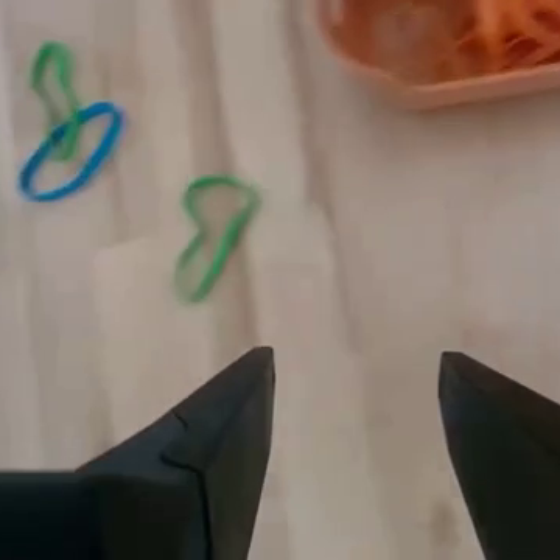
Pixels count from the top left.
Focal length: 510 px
> How far does the orange basket at pixel <403, 45> sit from the gripper fingertips?
1) 0.052 metres
2) 0.098 metres
3) 0.184 metres
3
